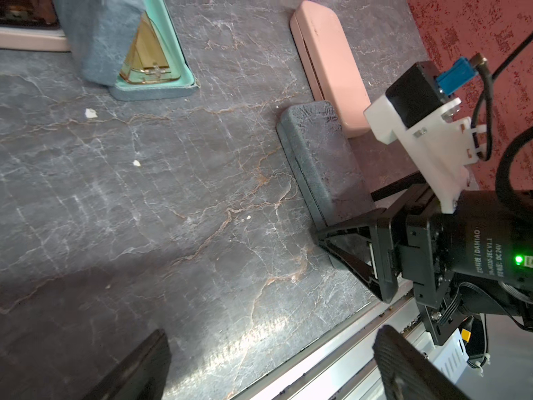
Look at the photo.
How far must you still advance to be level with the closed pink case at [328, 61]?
About 25.8 cm
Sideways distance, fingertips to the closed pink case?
Right by 6.6 cm
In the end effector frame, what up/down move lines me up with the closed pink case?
Up by 10.7 cm
